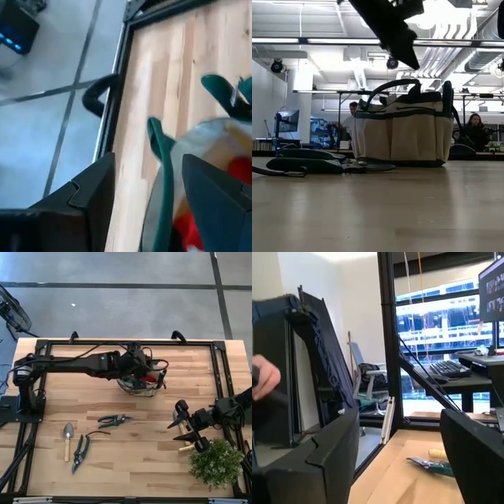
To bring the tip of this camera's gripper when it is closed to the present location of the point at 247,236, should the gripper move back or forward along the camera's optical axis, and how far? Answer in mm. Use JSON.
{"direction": "back", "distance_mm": 52}

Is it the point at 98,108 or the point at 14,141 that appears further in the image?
the point at 14,141

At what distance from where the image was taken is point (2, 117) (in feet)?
9.038

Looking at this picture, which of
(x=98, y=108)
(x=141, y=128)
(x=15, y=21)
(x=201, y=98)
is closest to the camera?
(x=201, y=98)

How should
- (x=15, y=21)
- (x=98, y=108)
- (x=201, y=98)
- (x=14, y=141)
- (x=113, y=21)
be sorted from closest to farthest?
(x=201, y=98) → (x=98, y=108) → (x=113, y=21) → (x=14, y=141) → (x=15, y=21)

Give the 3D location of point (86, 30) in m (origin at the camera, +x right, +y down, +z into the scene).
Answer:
(-0.415, -1.004, 2.391)

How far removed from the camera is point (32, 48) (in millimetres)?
3014

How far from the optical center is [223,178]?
0.077m

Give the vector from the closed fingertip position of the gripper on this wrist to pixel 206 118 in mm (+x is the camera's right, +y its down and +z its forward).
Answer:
(107, -32, 226)

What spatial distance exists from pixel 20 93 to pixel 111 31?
1.371m

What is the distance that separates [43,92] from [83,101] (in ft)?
6.950

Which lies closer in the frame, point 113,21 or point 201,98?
point 201,98

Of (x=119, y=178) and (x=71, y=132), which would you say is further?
(x=71, y=132)

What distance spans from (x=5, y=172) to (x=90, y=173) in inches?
98.56

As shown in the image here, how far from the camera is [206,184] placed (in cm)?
7.9

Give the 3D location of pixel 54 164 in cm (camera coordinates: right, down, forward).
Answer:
(-58.6, 31.3, 186.1)

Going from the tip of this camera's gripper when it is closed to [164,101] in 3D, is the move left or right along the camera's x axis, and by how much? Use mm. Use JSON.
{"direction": "right", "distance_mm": 54}

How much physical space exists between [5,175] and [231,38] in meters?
2.396

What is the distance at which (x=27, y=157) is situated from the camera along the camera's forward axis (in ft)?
6.993

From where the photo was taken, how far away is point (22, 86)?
9.073 feet

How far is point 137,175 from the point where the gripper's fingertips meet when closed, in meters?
0.259

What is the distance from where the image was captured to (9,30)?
9.183ft

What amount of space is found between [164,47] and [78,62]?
1.934m

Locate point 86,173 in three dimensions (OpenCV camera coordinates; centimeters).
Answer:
(-1.4, 1.7, 8.3)

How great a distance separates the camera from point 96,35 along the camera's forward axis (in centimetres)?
222.7

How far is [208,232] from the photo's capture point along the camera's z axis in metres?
0.079

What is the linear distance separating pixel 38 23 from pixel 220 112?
3.413m
